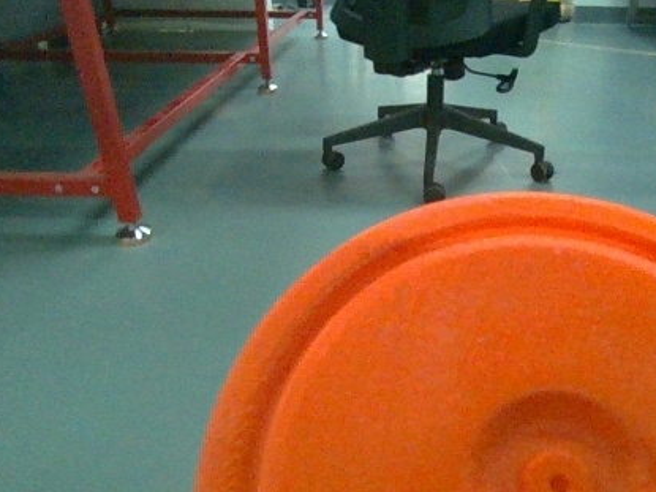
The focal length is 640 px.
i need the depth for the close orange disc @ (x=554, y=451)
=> 2.9 inches
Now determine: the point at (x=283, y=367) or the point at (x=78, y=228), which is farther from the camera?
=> the point at (x=78, y=228)
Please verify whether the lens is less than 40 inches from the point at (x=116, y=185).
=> no
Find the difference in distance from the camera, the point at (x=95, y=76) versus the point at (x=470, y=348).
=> 48.2 inches
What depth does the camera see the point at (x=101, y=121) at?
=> 53.1 inches
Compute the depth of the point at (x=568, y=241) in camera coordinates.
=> 2.9 inches
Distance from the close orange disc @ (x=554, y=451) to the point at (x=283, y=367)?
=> 1.4 inches
